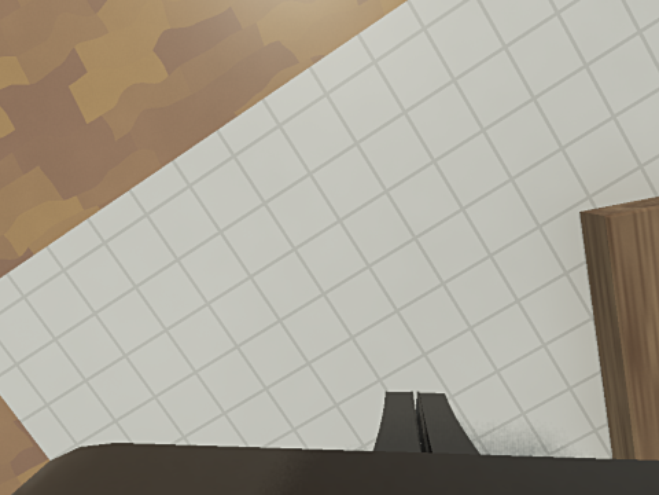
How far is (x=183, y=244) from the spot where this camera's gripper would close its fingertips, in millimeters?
125

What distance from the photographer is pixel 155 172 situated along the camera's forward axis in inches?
7.74

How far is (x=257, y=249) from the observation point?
0.644 feet

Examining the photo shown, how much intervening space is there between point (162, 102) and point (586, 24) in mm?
173

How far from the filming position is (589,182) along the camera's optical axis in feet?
0.58

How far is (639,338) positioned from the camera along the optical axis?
0.16 m

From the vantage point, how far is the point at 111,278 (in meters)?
0.21

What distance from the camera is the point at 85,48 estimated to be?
19.4 cm

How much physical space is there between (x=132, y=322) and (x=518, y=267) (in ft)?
0.56

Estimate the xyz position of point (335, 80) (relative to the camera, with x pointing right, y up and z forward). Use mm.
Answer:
(3, 67, 182)

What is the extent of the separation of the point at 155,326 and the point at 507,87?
18.1cm

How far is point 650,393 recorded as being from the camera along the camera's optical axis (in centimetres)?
16.2

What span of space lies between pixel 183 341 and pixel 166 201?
6.2 cm

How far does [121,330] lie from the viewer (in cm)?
21.0

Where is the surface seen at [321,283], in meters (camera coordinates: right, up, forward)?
(-0.003, -0.016, 0.195)

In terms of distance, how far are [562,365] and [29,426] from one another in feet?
0.80

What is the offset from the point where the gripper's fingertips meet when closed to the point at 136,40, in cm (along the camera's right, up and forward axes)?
(-10.2, 13.0, 6.8)

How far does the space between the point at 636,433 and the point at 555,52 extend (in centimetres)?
15.1

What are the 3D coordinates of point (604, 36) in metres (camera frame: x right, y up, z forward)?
(0.107, 0.082, 0.167)

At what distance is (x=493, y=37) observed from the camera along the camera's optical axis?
0.565ft
